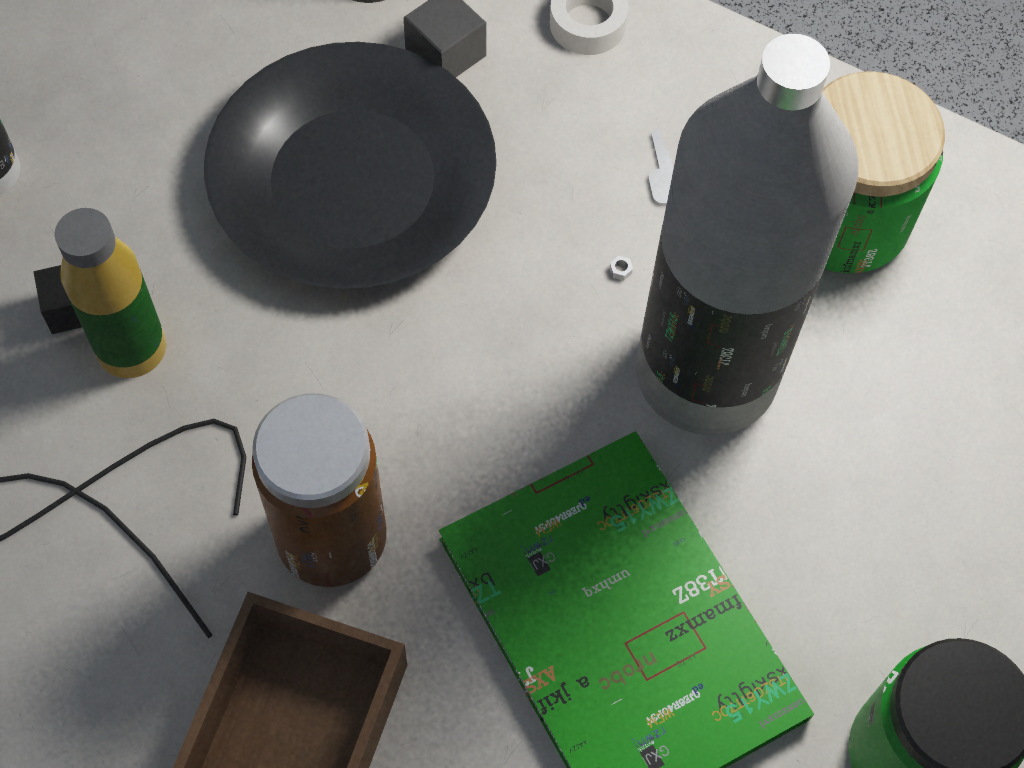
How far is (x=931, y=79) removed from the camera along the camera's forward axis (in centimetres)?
193.3

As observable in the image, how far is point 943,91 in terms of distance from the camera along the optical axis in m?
1.93

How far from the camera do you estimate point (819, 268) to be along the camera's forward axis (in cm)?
84.1

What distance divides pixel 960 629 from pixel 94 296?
1.712 feet

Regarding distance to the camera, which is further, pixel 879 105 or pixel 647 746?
pixel 879 105

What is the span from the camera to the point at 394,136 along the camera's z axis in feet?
3.53

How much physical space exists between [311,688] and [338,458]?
6.24 inches

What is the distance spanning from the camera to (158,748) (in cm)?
90.7

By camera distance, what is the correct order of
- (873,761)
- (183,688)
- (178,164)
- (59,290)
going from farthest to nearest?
(178,164), (59,290), (183,688), (873,761)

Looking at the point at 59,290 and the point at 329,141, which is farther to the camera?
the point at 329,141

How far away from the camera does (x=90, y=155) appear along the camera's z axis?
107.1 centimetres

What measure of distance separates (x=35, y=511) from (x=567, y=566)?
0.31m

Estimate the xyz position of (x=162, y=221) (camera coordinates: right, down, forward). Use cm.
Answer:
(-22.2, -10.3, 105.1)

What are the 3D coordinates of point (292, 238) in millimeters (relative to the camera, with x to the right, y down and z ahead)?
(-138, -91, 1039)

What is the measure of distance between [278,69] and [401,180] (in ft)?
0.36

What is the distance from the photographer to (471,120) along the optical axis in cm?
106.4

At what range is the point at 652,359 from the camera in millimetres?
957
